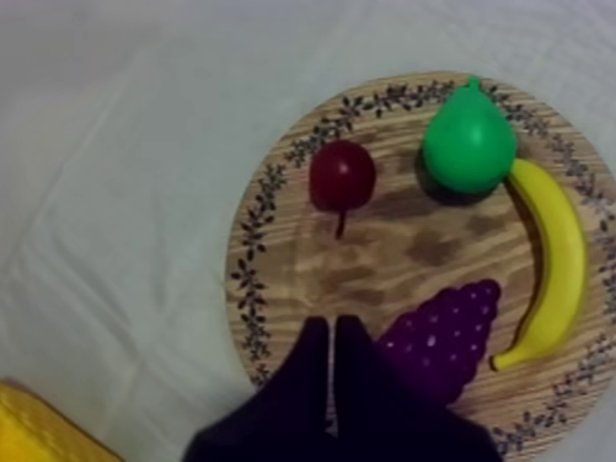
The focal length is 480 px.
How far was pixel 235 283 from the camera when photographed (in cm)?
38.2

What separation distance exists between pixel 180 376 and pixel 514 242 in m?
0.297

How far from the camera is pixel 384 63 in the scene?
0.410 meters

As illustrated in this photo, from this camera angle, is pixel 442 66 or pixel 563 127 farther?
pixel 442 66

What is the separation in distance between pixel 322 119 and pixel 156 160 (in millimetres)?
170

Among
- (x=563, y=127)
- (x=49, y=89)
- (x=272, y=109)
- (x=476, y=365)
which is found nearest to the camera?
(x=476, y=365)

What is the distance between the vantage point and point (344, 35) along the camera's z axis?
429 mm

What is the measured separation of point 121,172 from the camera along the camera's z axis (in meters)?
0.454

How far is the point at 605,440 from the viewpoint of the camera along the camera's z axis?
28.6 cm

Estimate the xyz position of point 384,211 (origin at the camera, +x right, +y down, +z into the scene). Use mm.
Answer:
(60, -15, 374)

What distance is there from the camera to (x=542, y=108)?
0.349 m

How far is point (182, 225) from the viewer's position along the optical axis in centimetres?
42.1

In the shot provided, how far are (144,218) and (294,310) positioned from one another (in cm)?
17.4

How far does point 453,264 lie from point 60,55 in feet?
1.627

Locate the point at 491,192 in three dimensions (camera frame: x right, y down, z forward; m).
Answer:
(0.144, -0.031, 0.355)

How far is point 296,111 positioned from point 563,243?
0.830 feet

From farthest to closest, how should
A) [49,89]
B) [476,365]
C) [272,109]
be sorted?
[49,89]
[272,109]
[476,365]

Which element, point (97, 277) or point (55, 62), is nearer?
point (97, 277)

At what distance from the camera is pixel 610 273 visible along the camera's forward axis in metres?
0.307

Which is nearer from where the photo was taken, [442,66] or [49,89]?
[442,66]

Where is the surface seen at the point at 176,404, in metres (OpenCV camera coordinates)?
(-0.114, 0.150, 0.381)

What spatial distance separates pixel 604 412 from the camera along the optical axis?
0.958 feet

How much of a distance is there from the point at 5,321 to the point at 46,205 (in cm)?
14.1
